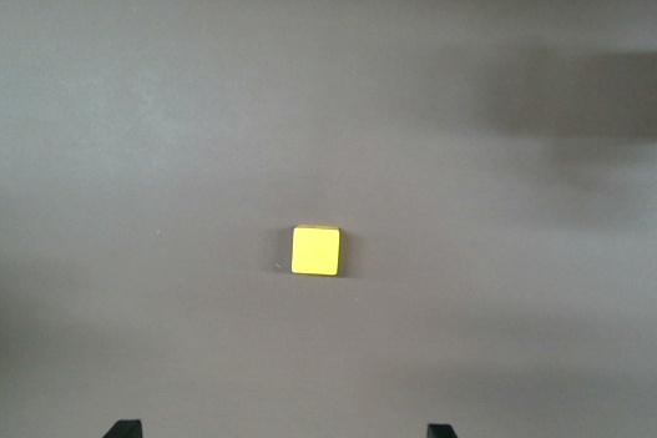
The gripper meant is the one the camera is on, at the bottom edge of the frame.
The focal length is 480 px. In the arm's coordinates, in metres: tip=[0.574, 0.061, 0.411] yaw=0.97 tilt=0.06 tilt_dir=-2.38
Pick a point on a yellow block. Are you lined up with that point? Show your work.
Yellow block: pixel (316, 242)
Where the gripper would land: (328, 273)
Error right in the picture ≈ -0.010 m
Error up in the picture ≈ 0.041 m
Picture right, in the arm's axes = (cos(yaw), sin(yaw)) = (cos(0.97), sin(0.97)) = (0.565, 0.825)
Picture up, in the arm's axes = (-sin(yaw), cos(yaw)) = (-0.825, 0.565)
Move = error right × picture right + error up × picture up = -0.010 × (0.565, 0.825) + 0.041 × (-0.825, 0.565) = (-0.039, 0.015) m
New position = tip + move = (0.574, 0.061) + (-0.039, 0.015) = (0.535, 0.076) m
Distance to move = √((-0.039)² + 0.015²) = 0.042 m
Lined up (within 0.02 m)? 0.042 ≥ 0.02, so no
